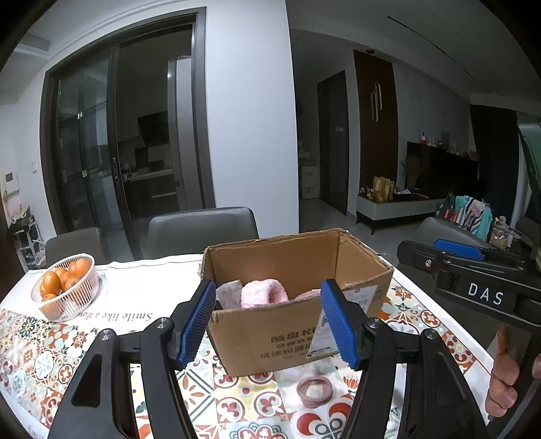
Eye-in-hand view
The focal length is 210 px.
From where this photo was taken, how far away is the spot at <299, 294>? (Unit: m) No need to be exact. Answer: 0.38
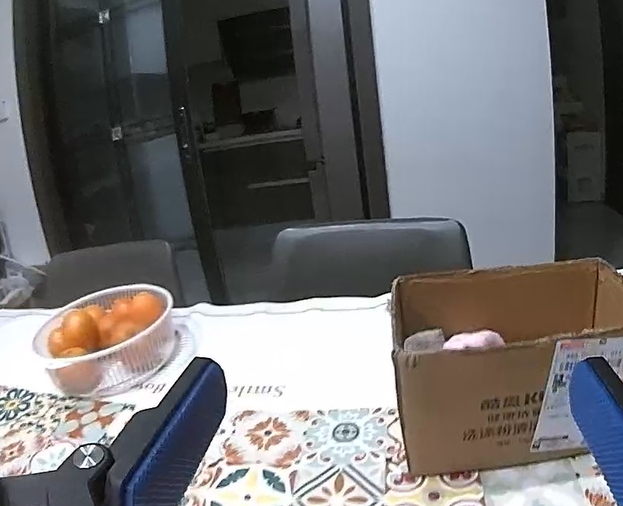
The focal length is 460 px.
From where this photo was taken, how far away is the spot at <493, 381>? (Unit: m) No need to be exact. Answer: 0.34
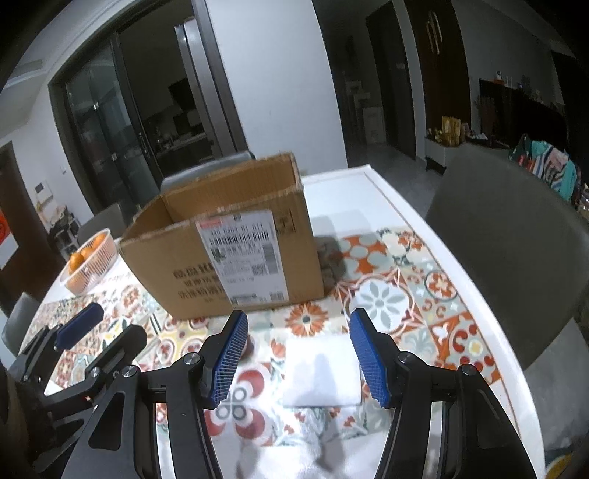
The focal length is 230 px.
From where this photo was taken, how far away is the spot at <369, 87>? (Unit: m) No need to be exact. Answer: 2.62
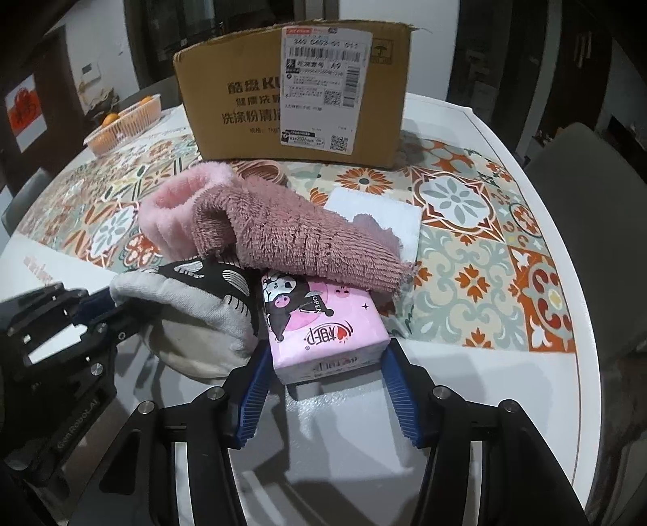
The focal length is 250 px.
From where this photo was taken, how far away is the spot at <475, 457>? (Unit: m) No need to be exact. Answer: 0.09
